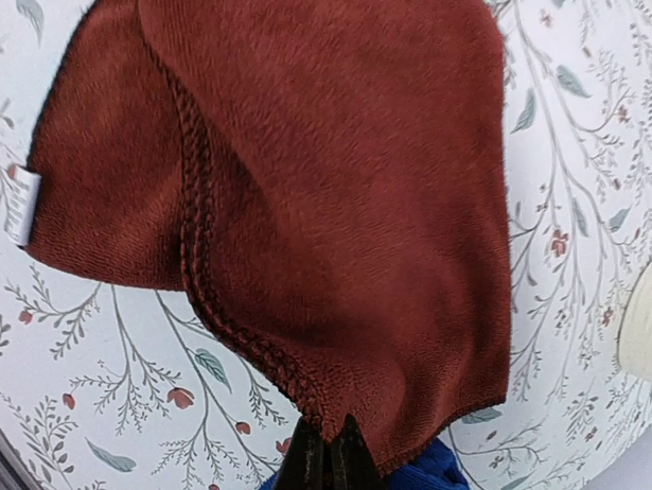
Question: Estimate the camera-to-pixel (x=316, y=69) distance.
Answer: 10.7 centimetres

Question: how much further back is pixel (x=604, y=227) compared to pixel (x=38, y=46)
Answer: 8.2 centimetres

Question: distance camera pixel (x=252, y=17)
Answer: 9.7 centimetres

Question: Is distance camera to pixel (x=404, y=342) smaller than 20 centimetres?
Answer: yes

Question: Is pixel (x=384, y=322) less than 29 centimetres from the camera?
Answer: yes

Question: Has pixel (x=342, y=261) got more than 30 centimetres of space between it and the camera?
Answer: no

